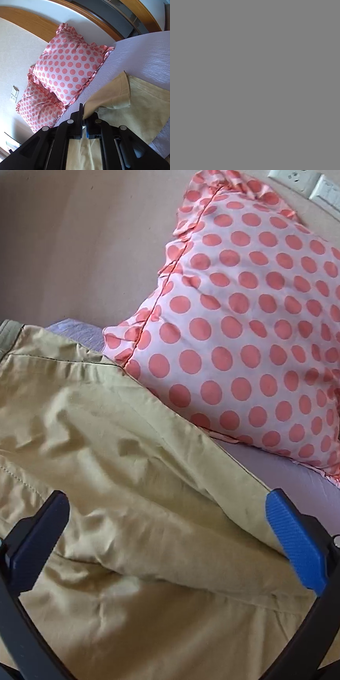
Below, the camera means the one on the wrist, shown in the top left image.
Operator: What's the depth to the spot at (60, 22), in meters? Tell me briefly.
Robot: Depth: 0.467 meters.
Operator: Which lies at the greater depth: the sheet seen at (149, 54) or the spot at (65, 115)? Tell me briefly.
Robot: Probably the spot at (65, 115).
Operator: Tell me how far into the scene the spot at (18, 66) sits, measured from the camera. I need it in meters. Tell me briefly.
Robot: 0.501 meters from the camera.
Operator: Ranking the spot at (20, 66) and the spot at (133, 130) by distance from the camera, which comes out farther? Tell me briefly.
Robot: The spot at (20, 66), I'd say.
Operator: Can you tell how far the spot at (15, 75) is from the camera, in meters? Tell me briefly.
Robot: It's about 0.514 meters away.
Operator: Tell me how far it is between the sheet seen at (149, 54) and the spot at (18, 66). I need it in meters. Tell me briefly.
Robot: It's about 0.823 meters.
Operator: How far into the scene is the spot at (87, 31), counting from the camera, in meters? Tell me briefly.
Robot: Somewhere near 0.518 meters.
